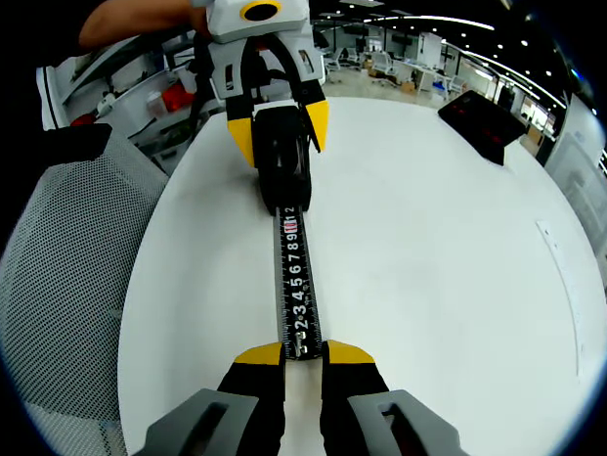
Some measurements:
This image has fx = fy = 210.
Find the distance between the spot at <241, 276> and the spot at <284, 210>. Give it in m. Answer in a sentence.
In the real scene, the spot at <241, 276> and the spot at <284, 210> are separated by 0.069 m, point to point.
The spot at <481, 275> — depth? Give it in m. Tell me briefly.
The depth of the spot at <481, 275> is 0.137 m.
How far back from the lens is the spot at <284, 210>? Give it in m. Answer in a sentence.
In camera coordinates, the spot at <284, 210> has a depth of 0.186 m.
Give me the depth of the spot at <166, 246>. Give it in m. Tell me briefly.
The depth of the spot at <166, 246> is 0.183 m.
